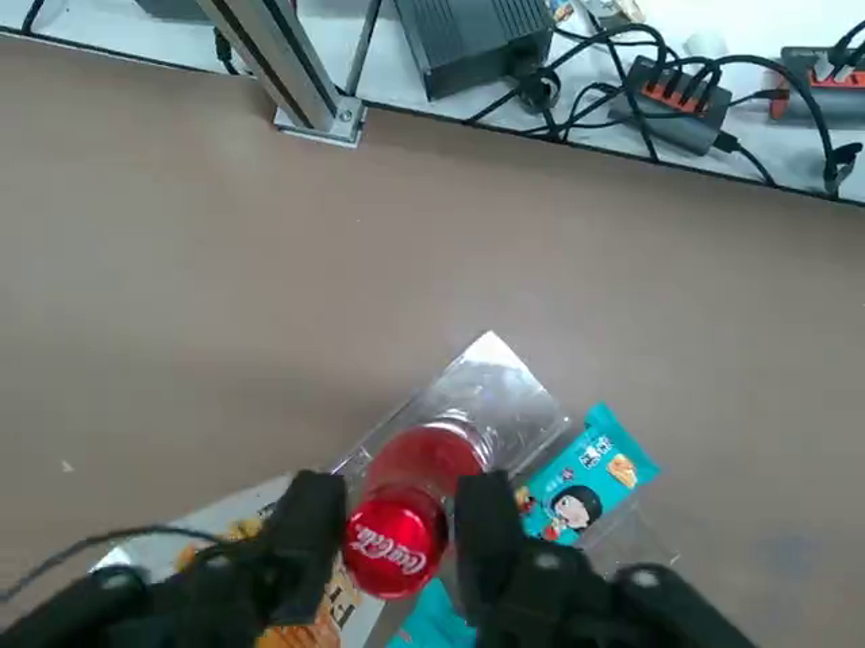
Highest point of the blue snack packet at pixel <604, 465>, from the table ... 12.8 cm
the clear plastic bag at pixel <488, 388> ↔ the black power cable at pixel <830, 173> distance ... 37.3 cm
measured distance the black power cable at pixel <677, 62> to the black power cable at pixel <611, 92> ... 5.8 cm
